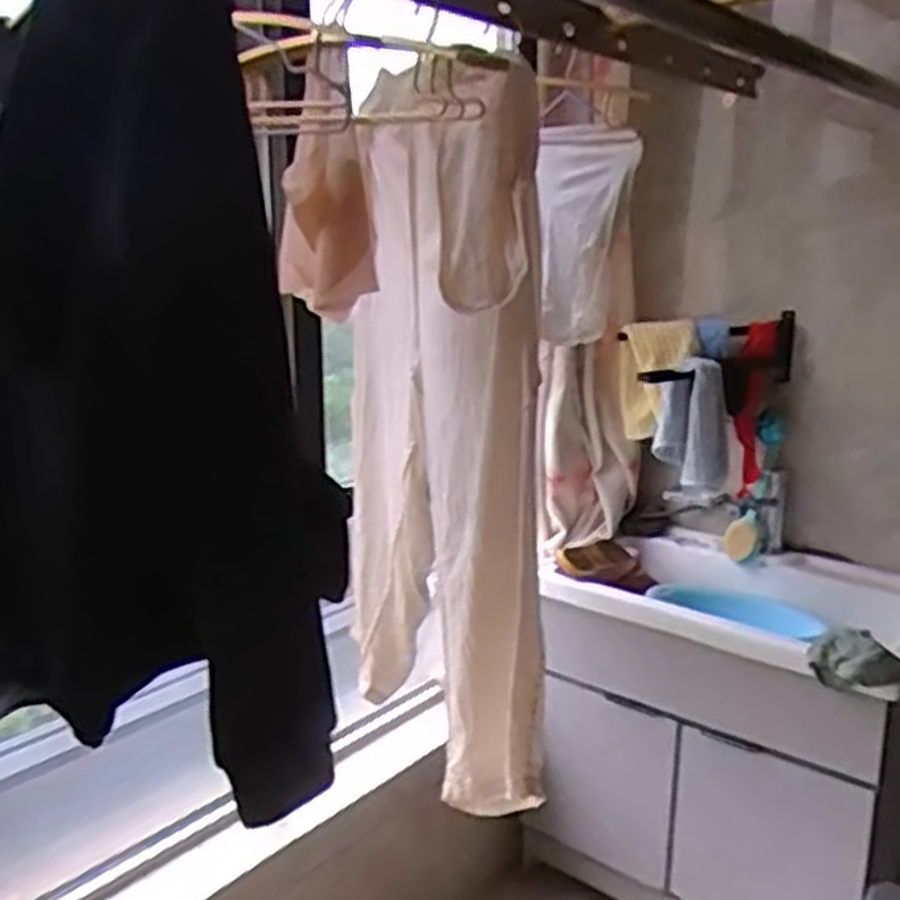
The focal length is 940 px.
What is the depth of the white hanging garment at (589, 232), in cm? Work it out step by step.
Edge pixels: (593, 125), (572, 346)
True size ≈ 33.0 cm
Apparent size = √((593 − 572)² + (346 − 125)²) = 222 px
Distance from the camera = focal length × true size ÷ apparent size = 940 × 33.0 ÷ 222 = 139.7 cm
